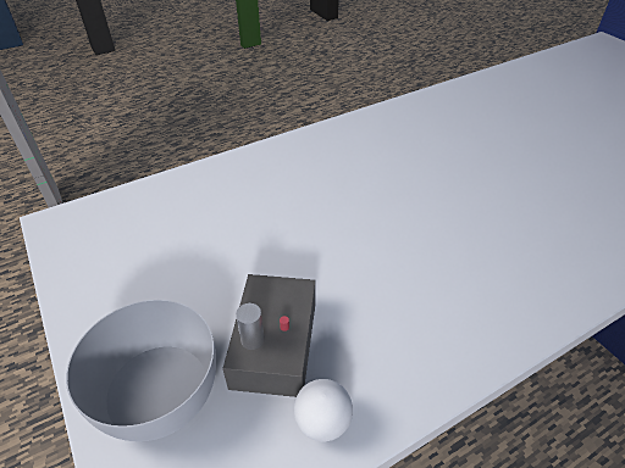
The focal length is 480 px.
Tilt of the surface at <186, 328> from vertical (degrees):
15
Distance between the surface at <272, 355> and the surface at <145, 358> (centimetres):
14.9
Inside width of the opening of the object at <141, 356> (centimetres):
13.3
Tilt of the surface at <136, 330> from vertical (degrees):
15
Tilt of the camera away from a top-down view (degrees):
45
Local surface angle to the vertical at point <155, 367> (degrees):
90
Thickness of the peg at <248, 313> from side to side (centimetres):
2.4
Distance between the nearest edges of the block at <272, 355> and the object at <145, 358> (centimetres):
0.7
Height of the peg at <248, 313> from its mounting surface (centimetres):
4.7
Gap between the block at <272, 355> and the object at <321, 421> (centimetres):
0.5
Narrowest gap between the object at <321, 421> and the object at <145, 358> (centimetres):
8.2
